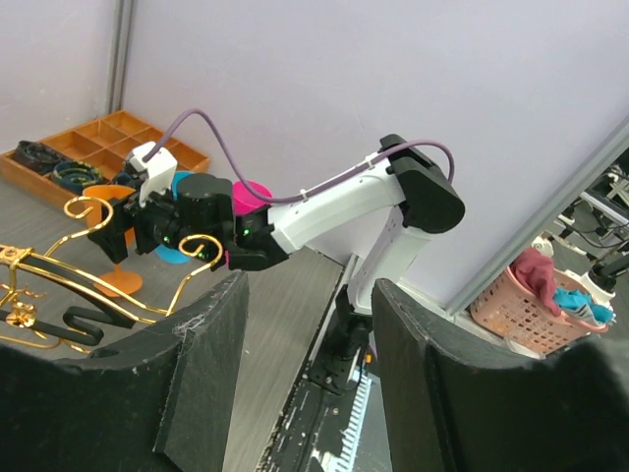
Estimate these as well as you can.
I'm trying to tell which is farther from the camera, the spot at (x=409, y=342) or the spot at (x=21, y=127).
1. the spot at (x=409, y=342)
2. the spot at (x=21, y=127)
2
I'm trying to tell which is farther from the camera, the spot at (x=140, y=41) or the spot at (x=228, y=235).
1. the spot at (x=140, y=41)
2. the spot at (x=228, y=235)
1
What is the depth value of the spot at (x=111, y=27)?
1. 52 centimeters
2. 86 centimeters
2
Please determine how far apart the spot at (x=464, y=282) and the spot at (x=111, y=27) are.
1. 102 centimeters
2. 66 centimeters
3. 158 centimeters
1
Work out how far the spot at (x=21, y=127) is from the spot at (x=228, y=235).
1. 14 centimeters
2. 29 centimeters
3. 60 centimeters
3
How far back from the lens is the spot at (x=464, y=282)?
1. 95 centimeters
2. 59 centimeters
1
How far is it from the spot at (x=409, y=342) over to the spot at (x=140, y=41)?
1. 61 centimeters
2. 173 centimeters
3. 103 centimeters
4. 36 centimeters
3
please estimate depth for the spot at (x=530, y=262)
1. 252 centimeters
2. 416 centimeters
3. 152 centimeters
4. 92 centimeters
4
